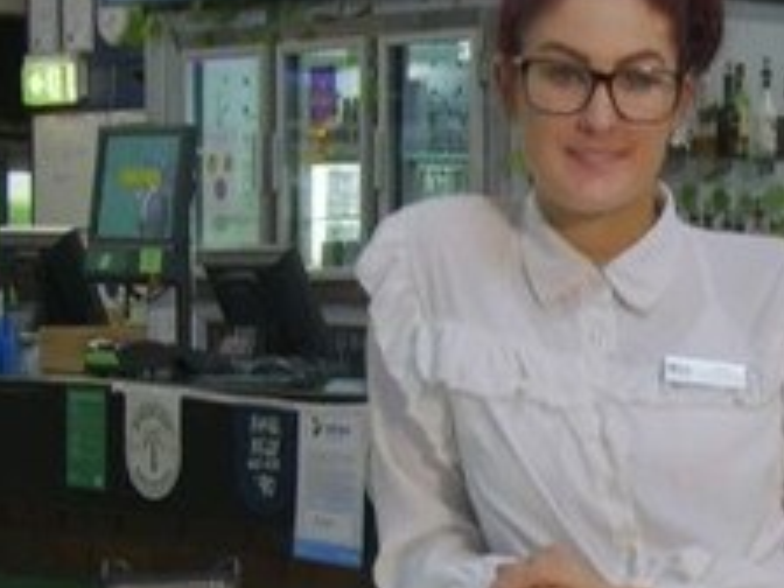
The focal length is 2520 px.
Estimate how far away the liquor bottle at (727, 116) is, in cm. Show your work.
Edges: (731, 64), (728, 157)
Physical size ≈ 29.8 cm
Size in the image = √((731 − 728)² + (157 − 64)²) = 93 px
Depth = focal length × physical size / size in the image = 2520 × 29.8 / 93 = 807.5 cm
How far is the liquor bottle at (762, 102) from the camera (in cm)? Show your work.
Edges: (765, 58), (762, 160)
Physical size ≈ 32.9 cm
Size in the image = √((765 − 762)² + (160 − 58)²) = 102 px
Depth = focal length × physical size / size in the image = 2520 × 32.9 / 102 = 812.8 cm
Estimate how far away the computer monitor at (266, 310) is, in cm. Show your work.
Edges: (202, 257), (328, 355)
Physical size ≈ 31.7 cm
Size in the image = √((328 − 202)² + (355 − 257)²) = 160 px
Depth = focal length × physical size / size in the image = 2520 × 31.7 / 160 = 499.3 cm
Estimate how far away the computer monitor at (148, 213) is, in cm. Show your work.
Edges: (147, 124), (134, 283)
Physical size ≈ 32.5 cm
Size in the image = √((147 − 134)² + (283 − 124)²) = 160 px
Depth = focal length × physical size / size in the image = 2520 × 32.5 / 160 = 511.9 cm
